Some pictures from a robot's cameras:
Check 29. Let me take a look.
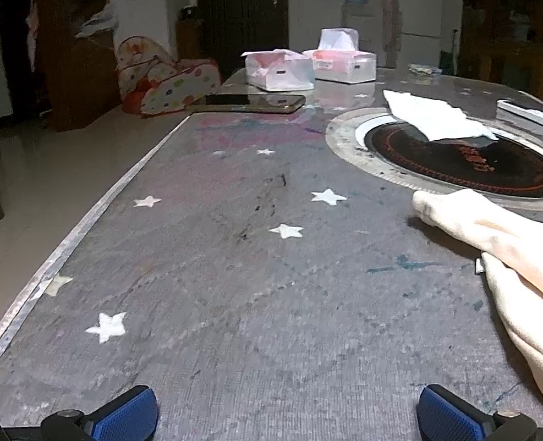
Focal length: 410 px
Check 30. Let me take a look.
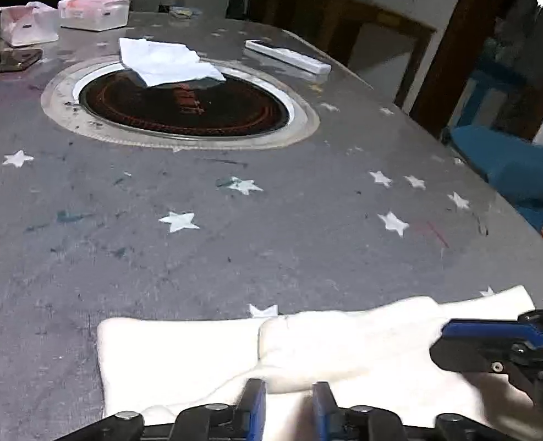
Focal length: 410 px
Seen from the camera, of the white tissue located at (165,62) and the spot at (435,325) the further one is the white tissue located at (165,62).
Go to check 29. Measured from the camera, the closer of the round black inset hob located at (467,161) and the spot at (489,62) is the round black inset hob located at (467,161).
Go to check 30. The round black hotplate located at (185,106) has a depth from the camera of 43.0 cm.
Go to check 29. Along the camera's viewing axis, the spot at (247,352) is 17.5 cm out.
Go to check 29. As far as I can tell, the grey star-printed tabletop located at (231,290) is 21.6 cm from the camera.
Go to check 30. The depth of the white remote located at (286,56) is 66.8 cm.
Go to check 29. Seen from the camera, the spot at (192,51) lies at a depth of 401.2 cm.
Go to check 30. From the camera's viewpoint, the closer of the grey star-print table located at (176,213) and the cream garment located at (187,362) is the cream garment.
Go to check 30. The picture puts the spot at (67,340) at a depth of 16.7 cm.
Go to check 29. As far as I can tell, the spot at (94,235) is 28.0 cm from the camera.
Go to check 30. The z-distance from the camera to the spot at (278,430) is 14.7 cm.
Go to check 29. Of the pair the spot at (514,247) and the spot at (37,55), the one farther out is the spot at (37,55).
